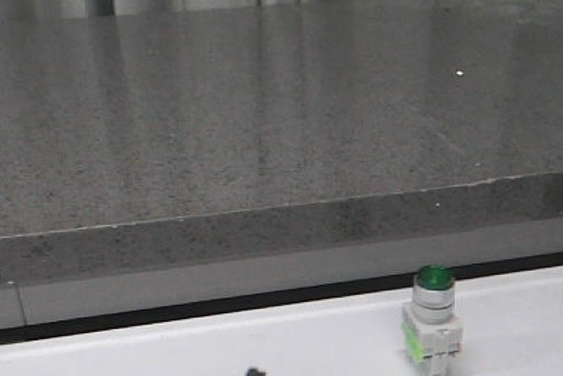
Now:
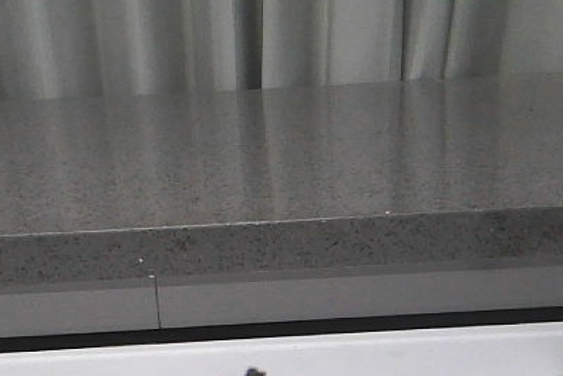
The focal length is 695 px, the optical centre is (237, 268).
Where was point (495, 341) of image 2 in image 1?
[343, 315]
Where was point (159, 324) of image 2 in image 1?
[22, 322]
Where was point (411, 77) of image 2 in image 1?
[268, 2]
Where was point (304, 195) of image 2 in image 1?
[161, 184]
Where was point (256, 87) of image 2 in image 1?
[109, 13]
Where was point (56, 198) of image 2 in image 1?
out of view
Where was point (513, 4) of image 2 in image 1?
out of view
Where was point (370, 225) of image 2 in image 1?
[225, 221]
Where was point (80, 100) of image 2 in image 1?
out of view
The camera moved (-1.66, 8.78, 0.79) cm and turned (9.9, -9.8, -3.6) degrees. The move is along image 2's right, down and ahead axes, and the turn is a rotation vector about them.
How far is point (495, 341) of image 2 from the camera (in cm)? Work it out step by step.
Same point in image 1: (343, 315)
Lens distortion: small
Without the rotation = (343, 315) rotated by (-9.9, 9.8, 3.6) degrees = (467, 454)
Disparity in y = 454 - 341 = 113 px
Pixels from centre = 454 - 268 = 186 px
Depth = (focal length * move down - pixels from centre * move ahead) / disparity = (695 * 8.78 - 186 * 0.79) / 113 = (6102.1 - 146.94) / 113 = 5955.16 / 113 = 52.7 cm
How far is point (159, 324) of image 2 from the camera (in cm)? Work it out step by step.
Same point in image 1: (22, 322)
Lens distortion: small
Without the rotation = (22, 322) rotated by (-9.9, 9.8, 3.6) degrees = (136, 432)
Disparity in y = 432 - 324 = 108 px
Pixels from centre = 432 - 268 = 164 px
Depth = (focal length * move down - pixels from centre * move ahead) / disparity = (695 * 8.78 - 164 * 0.79) / 108 = (6102.1 - 129.56) / 108 = 5972.54 / 108 = 55.3 cm
